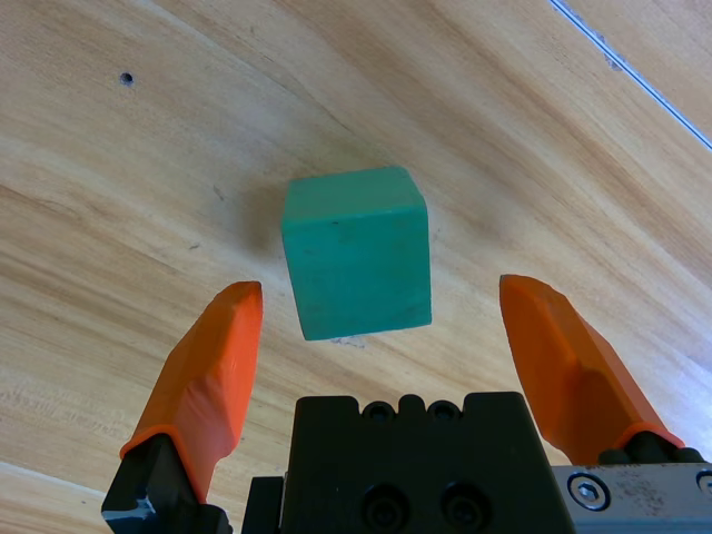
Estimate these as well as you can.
the green cube grasp width = 3.9 cm
